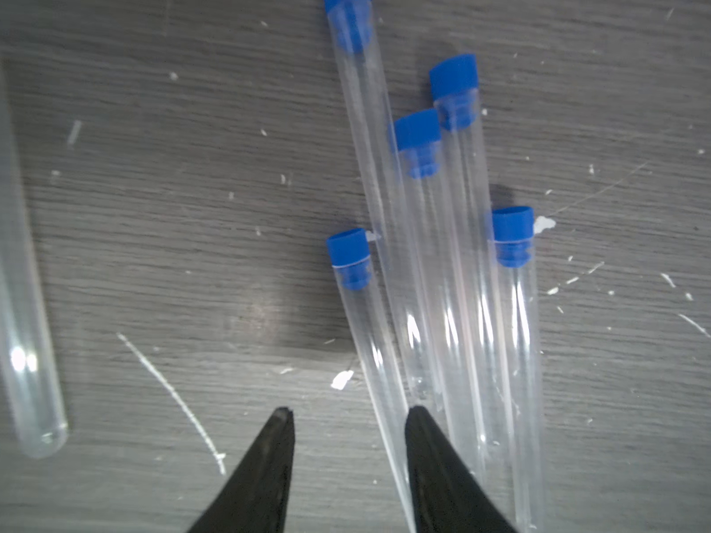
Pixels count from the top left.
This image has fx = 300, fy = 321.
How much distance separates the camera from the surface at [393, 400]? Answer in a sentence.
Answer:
The surface at [393, 400] sits 14.1 centimeters from the camera.
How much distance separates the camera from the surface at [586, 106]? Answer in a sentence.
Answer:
The surface at [586, 106] sits 11.8 centimeters from the camera.
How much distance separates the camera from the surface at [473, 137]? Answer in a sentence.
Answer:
The surface at [473, 137] sits 11.3 centimeters from the camera.
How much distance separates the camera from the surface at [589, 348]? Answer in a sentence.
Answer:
The surface at [589, 348] sits 14.3 centimeters from the camera.
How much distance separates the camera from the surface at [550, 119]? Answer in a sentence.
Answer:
The surface at [550, 119] sits 11.8 centimeters from the camera.
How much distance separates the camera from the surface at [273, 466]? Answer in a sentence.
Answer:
The surface at [273, 466] sits 7.2 centimeters from the camera.
